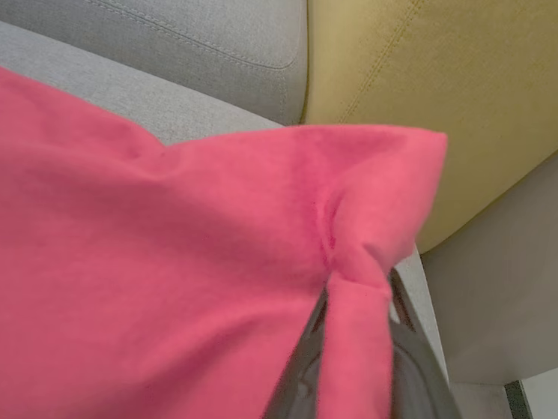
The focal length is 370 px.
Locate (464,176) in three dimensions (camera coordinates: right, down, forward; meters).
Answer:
(0.247, -0.047, 0.464)

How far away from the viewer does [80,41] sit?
415 mm

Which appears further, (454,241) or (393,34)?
(454,241)

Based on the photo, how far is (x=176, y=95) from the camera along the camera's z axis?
319mm

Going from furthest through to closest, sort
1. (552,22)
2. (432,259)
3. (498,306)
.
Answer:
1. (432,259)
2. (498,306)
3. (552,22)

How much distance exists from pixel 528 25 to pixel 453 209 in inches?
10.29

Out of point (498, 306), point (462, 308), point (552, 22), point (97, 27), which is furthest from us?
point (462, 308)

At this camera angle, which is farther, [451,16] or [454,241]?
[454,241]

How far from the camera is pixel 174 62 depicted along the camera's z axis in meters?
0.434

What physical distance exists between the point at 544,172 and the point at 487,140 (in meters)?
0.123

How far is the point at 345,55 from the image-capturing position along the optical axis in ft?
1.439

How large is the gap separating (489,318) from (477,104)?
303 millimetres

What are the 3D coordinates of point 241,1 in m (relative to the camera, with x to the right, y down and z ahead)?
(-0.041, -0.245, 0.480)

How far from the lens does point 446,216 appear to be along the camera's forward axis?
1.719 feet

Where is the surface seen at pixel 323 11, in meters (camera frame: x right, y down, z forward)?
(0.064, -0.278, 0.545)

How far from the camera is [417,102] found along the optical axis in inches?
15.64

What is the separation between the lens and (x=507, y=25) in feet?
1.064

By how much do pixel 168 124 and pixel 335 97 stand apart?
0.234m

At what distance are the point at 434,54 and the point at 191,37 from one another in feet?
0.833

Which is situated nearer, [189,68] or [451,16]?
[451,16]

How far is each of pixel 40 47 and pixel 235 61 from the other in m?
0.199

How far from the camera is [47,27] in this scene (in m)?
0.406

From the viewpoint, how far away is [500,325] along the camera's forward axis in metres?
0.459
